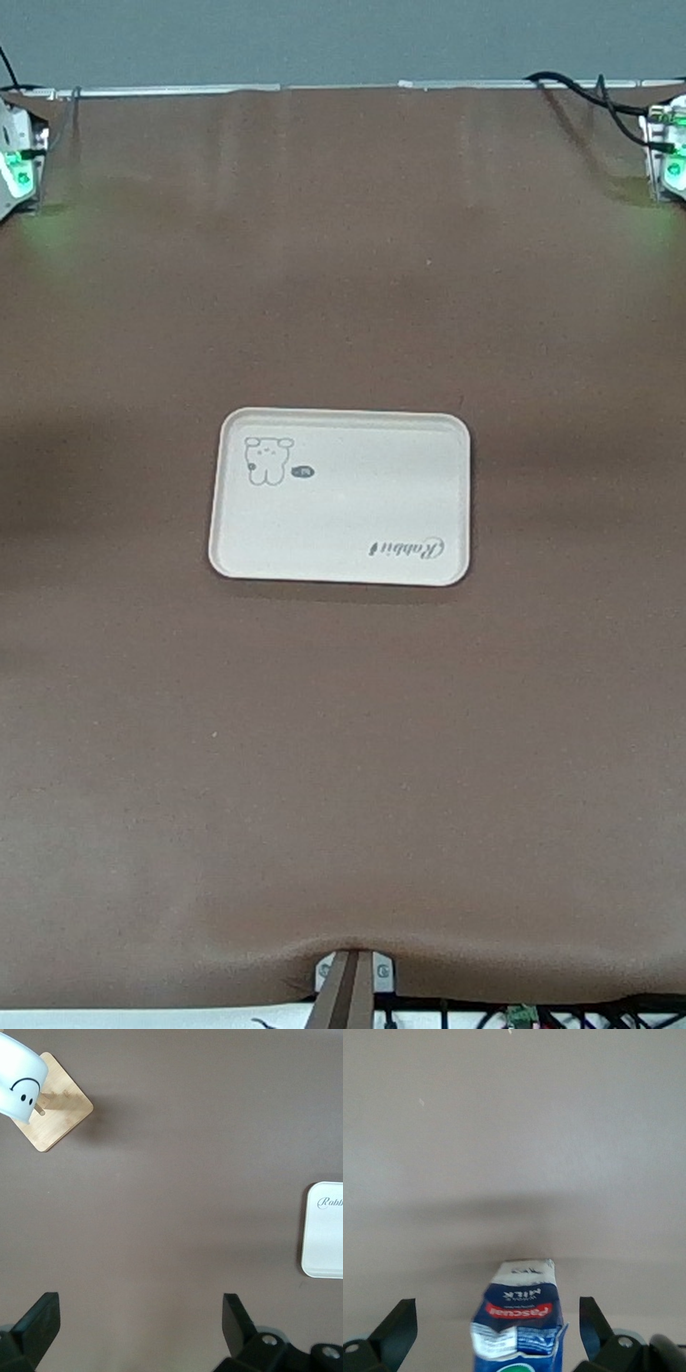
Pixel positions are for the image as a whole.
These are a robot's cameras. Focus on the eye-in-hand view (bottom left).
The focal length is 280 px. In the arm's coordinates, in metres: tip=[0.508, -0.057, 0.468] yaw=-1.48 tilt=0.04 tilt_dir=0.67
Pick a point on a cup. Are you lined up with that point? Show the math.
Cup: at (3, 1072)
Going straight down, the gripper lands at: (158, 1218)
Error right in the picture ≈ -0.178 m
Error up in the picture ≈ 0.216 m
Picture right, in the arm's axes = (cos(yaw), sin(yaw)) = (cos(-1.48), sin(-1.48)) = (0.091, -0.996)
Picture up, in the arm's axes = (-sin(yaw), cos(yaw)) = (0.996, 0.091)
Move = error right * picture right + error up * picture up = -0.178 * (0.091, -0.996) + 0.216 * (0.996, 0.091) = (0.199, 0.197) m
Target = tip + move = (0.508, -0.057) + (0.199, 0.197) = (0.707, 0.140) m
Length of the move = sqrt(0.199^2 + 0.197^2) = 0.280 m
Lined up (within 0.02 m)? 0.280 >= 0.02, so no
